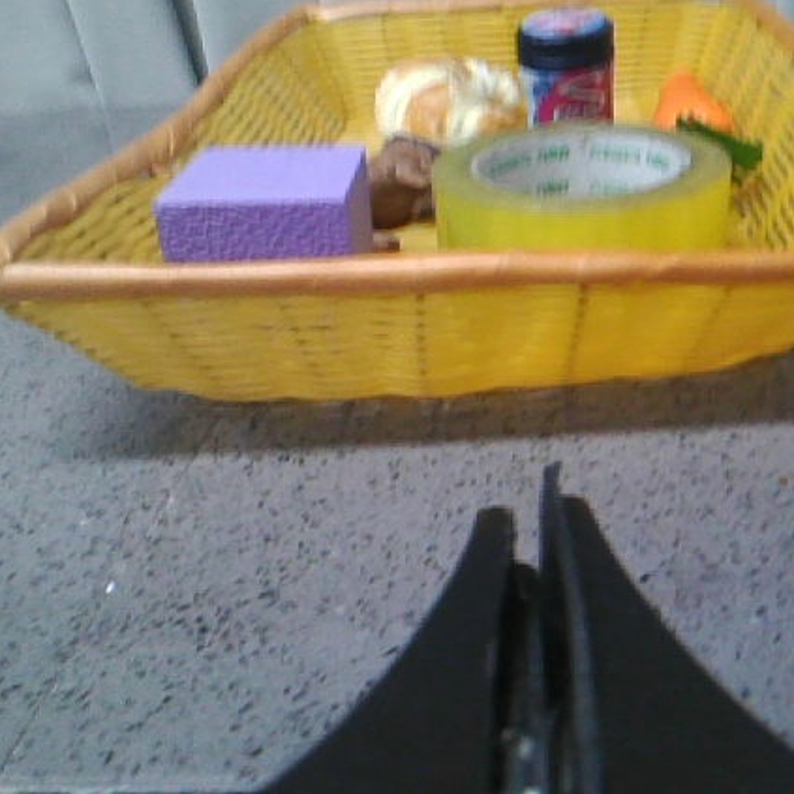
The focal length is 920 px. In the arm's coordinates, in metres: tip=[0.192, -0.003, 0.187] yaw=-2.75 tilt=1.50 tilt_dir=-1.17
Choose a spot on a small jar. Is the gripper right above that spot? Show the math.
Small jar: pixel (567, 44)
Spot straight below the gripper: below the image
Gap right in the image: about 0.019 m
Gap up in the image: about 0.355 m
Image right, in the arm's axes = (cos(yaw), sin(yaw)) = (cos(-2.75), sin(-2.75)) = (-0.924, -0.382)
Image up, in the arm's axes = (-sin(yaw), cos(yaw)) = (0.382, -0.924)
Move = gap right * image right + gap up * image up = 0.019 * (-0.924, -0.382) + 0.355 * (0.382, -0.924) = (0.118, -0.335) m
Target = tip + move = (0.192, -0.003) + (0.118, -0.335) = (0.310, -0.338) m
Length of the move = sqrt(0.118^2 + (-0.335)^2) = 0.355 m
Lined up (within 0.02 m)? 0.355 >= 0.02, so no
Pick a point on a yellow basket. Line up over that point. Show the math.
Yellow basket: pixel (393, 323)
Spot straight below the gripper: below the image
Gap right in the image: about -0.044 m
Gap up in the image: about 0.150 m
Image right, in the arm's axes = (cos(yaw), sin(yaw)) = (cos(-2.75), sin(-2.75)) = (-0.924, -0.382)
Image up, in the arm's axes = (-sin(yaw), cos(yaw)) = (0.382, -0.924)
Move = gap right * image right + gap up * image up = -0.044 * (-0.924, -0.382) + 0.150 * (0.382, -0.924) = (0.098, -0.122) m
Target = tip + move = (0.192, -0.003) + (0.098, -0.122) = (0.290, -0.125) m
Length of the move = sqrt(0.098^2 + (-0.122)^2) = 0.156 m
Lined up before the move (within 0.02 m)? 0.156 >= 0.02, so no
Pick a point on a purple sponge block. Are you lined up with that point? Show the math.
Purple sponge block: pixel (243, 201)
Spot straight below the gripper: below the image
Gap right in the image: about -0.093 m
Gap up in the image: about 0.190 m
Image right, in the arm's axes = (cos(yaw), sin(yaw)) = (cos(-2.75), sin(-2.75)) = (-0.924, -0.382)
Image up, in the arm's axes = (-sin(yaw), cos(yaw)) = (0.382, -0.924)
Move = gap right * image right + gap up * image up = -0.093 * (-0.924, -0.382) + 0.190 * (0.382, -0.924) = (0.159, -0.140) m
Target = tip + move = (0.192, -0.003) + (0.159, -0.140) = (0.351, -0.143) m
Length of the move = sqrt(0.159^2 + (-0.140)^2) = 0.212 m
Lined up (within 0.02 m)? 0.212 >= 0.02, so no
